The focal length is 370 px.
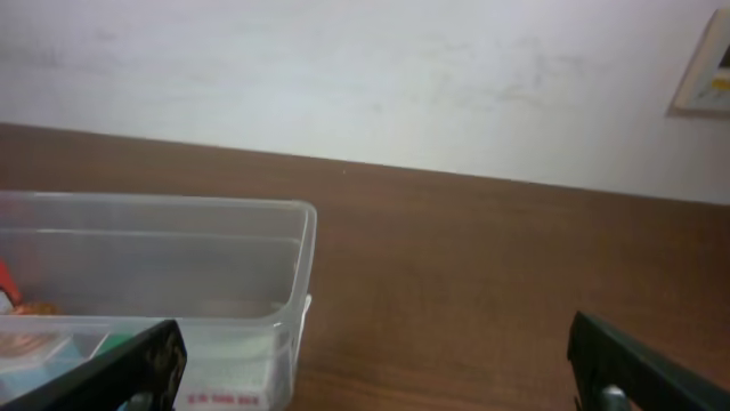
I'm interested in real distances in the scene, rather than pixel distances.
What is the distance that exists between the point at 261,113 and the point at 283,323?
49.6 cm

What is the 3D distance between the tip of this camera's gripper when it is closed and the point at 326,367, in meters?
0.211

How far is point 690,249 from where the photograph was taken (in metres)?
0.462

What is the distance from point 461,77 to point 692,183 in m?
0.398

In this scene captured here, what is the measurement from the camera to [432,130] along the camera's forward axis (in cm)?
59.0

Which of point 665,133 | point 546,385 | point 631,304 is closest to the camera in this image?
point 546,385

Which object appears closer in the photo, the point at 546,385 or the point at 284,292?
the point at 546,385

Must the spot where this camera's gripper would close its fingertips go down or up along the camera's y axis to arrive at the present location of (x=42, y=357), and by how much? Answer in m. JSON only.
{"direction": "down", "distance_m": 0.051}

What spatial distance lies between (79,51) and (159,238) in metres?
0.516

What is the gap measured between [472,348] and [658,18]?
1.625ft

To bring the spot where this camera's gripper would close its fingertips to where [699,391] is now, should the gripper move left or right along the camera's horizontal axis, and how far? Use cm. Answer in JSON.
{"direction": "right", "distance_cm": 5.5}

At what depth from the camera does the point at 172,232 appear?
0.307m

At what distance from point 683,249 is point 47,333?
0.632 m

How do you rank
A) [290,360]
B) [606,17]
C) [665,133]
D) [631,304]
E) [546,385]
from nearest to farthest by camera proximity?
[290,360]
[546,385]
[631,304]
[606,17]
[665,133]

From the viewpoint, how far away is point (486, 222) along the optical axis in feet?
1.603

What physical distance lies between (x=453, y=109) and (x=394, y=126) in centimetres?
9.5

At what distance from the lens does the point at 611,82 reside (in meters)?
0.520

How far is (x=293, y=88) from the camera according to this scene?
23.32 inches

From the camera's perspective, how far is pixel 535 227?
48.5 cm

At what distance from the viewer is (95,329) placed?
7.50 inches

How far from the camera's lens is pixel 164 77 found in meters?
0.615

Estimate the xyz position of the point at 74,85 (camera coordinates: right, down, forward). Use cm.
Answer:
(-50.7, -21.0, 64.7)

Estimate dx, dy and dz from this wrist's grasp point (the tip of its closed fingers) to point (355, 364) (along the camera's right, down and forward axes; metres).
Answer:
(-0.005, 0.090, 0.193)

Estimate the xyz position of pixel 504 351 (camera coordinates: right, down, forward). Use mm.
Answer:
(119, 123, 307)

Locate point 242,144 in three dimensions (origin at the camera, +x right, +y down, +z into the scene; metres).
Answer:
(-0.210, -0.105, 0.651)

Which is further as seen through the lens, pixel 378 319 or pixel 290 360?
pixel 378 319

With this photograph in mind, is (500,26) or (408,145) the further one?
(408,145)
